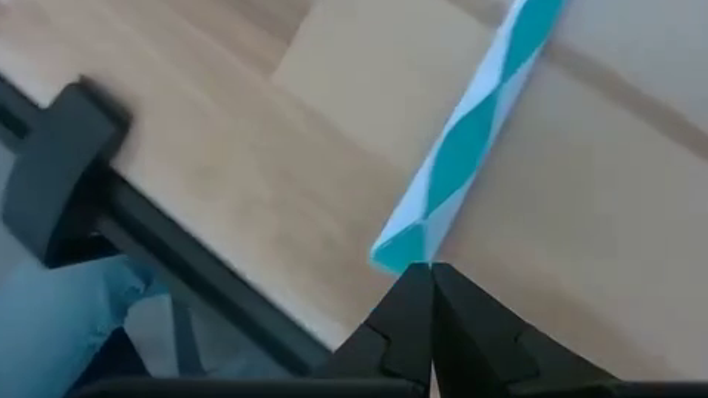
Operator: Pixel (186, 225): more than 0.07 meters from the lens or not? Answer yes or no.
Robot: yes
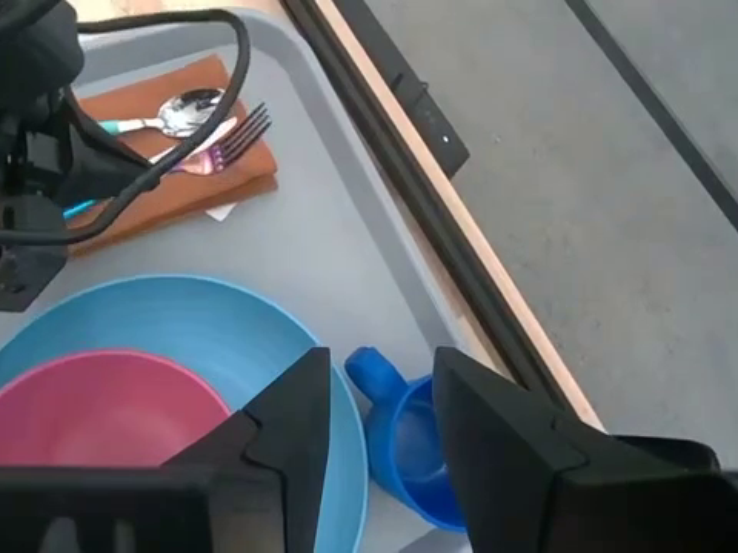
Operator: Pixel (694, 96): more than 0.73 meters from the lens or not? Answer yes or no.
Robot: yes
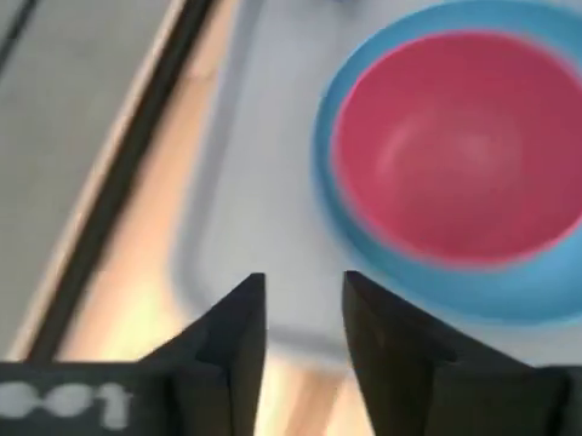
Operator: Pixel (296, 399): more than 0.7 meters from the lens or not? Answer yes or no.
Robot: no
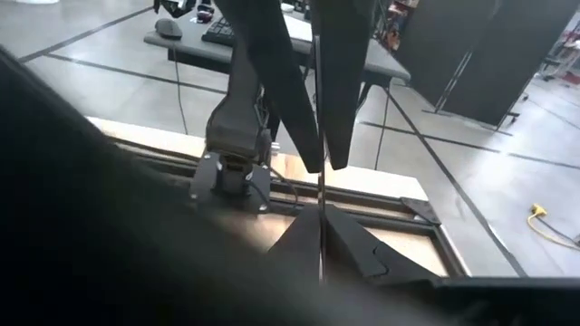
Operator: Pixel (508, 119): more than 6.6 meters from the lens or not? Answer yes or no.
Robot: no
